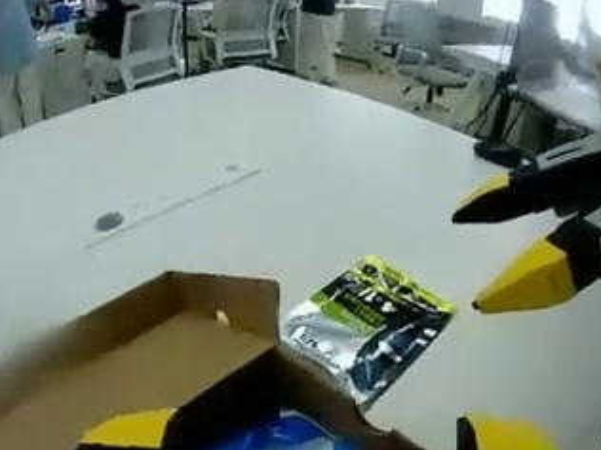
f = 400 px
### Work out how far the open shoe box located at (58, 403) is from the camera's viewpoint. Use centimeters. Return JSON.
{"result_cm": 24.5}

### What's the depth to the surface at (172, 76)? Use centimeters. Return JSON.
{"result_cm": 249.6}

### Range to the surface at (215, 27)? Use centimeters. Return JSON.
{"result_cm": 288.3}

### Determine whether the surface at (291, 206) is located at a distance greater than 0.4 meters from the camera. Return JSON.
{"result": true}

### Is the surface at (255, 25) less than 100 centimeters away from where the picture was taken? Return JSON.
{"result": false}

